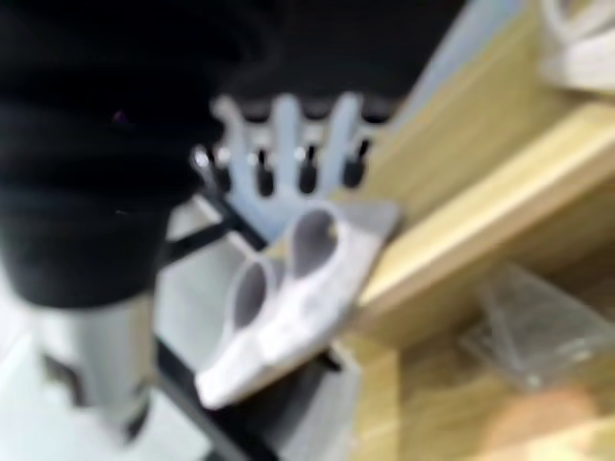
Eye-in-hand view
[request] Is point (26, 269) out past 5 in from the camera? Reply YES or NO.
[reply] NO
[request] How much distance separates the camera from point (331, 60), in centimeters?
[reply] 6.4 cm
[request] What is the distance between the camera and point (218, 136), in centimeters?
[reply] 6.2 cm
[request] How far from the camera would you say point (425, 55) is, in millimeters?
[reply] 66 mm
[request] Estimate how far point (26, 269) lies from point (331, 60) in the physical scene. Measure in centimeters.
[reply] 7.8 cm
